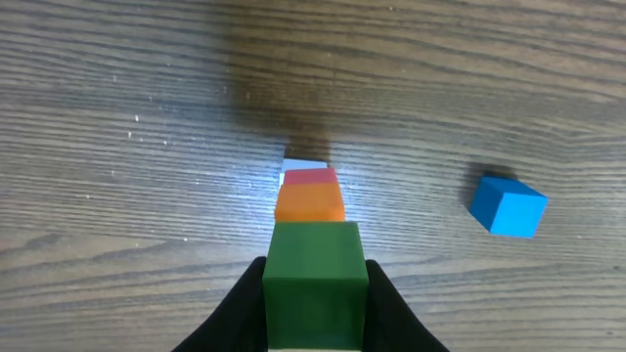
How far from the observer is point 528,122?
0.607 ft

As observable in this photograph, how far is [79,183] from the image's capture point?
0.194 meters

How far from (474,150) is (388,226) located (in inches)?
2.73

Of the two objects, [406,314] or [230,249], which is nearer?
[406,314]

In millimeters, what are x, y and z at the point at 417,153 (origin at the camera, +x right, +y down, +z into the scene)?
(63, -16, 190)

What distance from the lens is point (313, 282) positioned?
0.082m

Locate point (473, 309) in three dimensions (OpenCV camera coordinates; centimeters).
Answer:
(11.8, 9.5, 23.2)

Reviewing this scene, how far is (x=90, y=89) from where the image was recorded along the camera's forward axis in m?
0.175

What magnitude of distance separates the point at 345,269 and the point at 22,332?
0.279 meters

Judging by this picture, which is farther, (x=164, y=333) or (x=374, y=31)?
(x=164, y=333)

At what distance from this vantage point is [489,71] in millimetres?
174

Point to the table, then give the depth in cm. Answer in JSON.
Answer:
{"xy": [118, 117], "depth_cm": 18.0}

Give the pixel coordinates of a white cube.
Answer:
(304, 165)

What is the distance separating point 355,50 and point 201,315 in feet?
0.672

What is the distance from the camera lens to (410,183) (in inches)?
7.74

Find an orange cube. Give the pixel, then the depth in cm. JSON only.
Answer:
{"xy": [310, 204], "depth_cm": 12.5}

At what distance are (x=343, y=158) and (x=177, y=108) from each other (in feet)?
0.325

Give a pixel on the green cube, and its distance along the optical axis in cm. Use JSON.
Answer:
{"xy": [315, 285], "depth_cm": 8.2}

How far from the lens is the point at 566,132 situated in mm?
187

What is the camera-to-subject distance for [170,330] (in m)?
0.234

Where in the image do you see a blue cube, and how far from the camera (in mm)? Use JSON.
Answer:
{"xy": [508, 206], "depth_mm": 175}

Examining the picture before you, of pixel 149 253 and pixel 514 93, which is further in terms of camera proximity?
pixel 149 253
